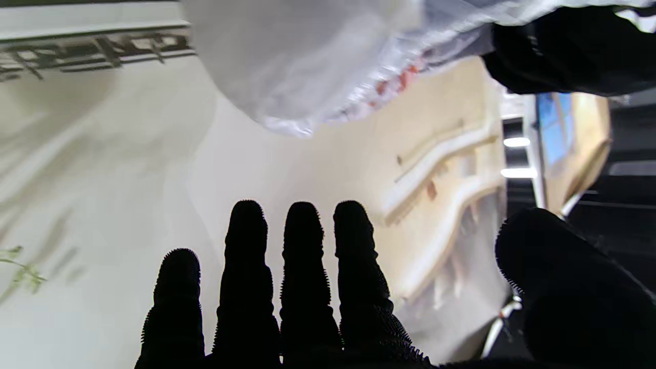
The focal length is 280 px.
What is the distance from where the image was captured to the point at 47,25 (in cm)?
30.4

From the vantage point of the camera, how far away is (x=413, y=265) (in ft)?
2.12

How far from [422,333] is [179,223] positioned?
594 mm

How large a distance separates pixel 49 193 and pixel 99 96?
12.2 centimetres

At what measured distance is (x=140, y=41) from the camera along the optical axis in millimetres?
359

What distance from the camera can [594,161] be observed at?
1.81 m

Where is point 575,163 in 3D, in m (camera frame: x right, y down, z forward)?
(1.497, -0.133, 1.616)

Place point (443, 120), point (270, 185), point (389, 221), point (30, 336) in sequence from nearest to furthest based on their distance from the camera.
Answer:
point (30, 336) → point (270, 185) → point (389, 221) → point (443, 120)

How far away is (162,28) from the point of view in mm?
375

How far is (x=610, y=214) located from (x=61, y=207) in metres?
4.71

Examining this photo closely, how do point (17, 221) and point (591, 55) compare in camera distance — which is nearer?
point (591, 55)

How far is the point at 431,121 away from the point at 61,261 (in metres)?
0.79

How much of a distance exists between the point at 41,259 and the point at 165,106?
21.6 centimetres

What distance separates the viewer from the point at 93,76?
0.33 meters

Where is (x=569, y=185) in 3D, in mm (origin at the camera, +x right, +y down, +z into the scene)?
(1418, -1, 1569)

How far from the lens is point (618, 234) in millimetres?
2998

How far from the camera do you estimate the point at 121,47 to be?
346 millimetres

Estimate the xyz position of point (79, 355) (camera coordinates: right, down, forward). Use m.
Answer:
(-0.254, 0.180, 0.292)

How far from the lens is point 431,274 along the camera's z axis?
2.275ft

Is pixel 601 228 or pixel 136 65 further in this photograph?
pixel 601 228

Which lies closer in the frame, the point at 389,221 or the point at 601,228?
the point at 389,221

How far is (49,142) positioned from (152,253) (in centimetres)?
16.1

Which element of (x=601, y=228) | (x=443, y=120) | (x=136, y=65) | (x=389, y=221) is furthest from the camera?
(x=601, y=228)
